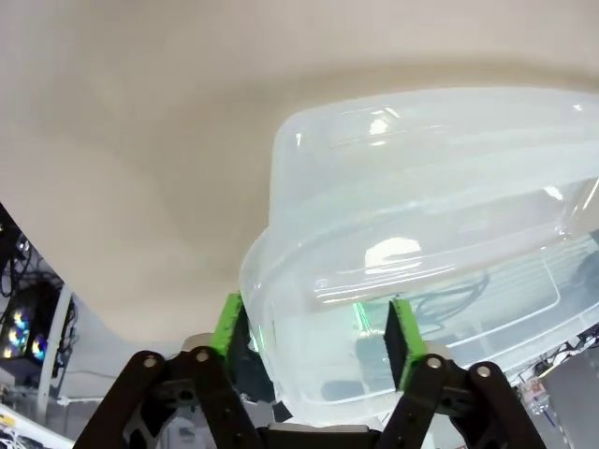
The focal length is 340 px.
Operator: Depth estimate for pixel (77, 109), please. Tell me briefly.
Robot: Seen from the camera, pixel (77, 109) lies at a depth of 13.8 centimetres.
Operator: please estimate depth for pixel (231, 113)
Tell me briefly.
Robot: Seen from the camera, pixel (231, 113) lies at a depth of 15.7 centimetres.
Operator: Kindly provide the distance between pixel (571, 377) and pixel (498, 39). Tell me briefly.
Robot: distance from pixel (571, 377) to pixel (498, 39) is roughly 329.2 centimetres
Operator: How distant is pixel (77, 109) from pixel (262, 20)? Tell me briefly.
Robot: The segment joining pixel (262, 20) and pixel (77, 109) has a length of 10.1 centimetres.
